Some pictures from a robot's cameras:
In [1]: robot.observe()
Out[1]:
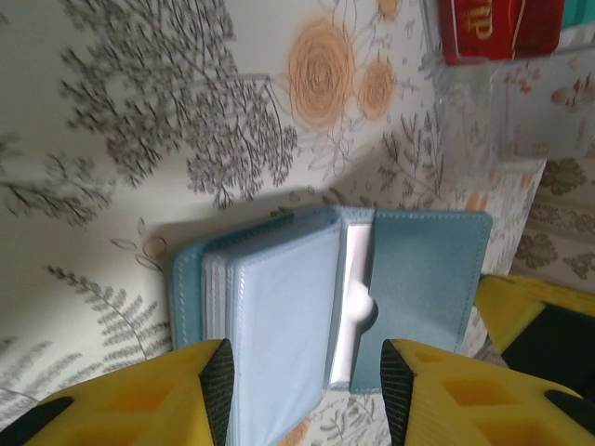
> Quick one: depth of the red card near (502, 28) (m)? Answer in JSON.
{"value_m": 0.184}
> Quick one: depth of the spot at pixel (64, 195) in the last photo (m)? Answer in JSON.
{"value_m": 0.088}
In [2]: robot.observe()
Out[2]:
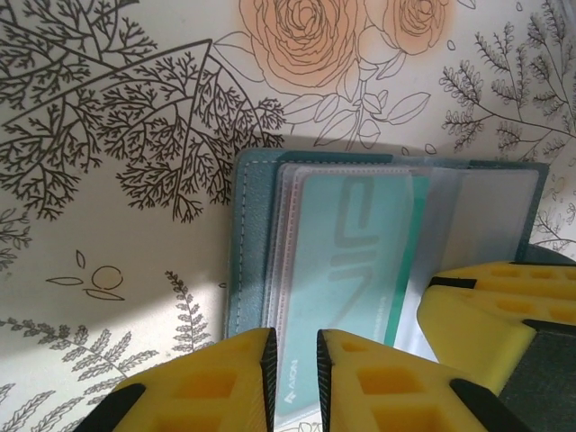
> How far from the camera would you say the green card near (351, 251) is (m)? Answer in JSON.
{"value_m": 0.116}
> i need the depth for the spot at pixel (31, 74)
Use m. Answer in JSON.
{"value_m": 0.074}
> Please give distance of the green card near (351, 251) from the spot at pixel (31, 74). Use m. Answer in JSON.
{"value_m": 0.096}
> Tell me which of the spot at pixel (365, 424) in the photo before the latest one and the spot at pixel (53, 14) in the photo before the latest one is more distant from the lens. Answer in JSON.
{"value": "spot at pixel (365, 424) in the photo before the latest one"}
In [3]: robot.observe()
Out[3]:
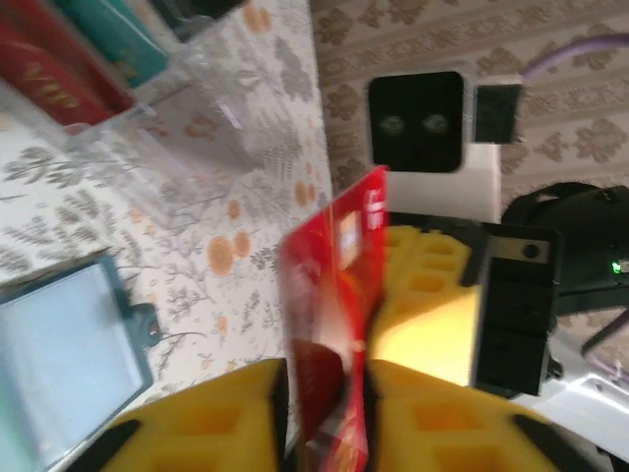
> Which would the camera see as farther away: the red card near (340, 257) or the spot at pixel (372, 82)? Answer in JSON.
{"value": "spot at pixel (372, 82)"}
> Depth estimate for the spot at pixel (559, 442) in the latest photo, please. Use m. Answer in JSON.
{"value_m": 0.056}
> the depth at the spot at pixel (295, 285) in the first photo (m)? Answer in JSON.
{"value_m": 0.135}
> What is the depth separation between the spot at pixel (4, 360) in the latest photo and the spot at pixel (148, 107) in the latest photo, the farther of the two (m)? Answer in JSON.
{"value_m": 0.055}
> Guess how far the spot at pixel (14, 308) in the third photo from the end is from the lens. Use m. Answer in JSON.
{"value_m": 0.087}
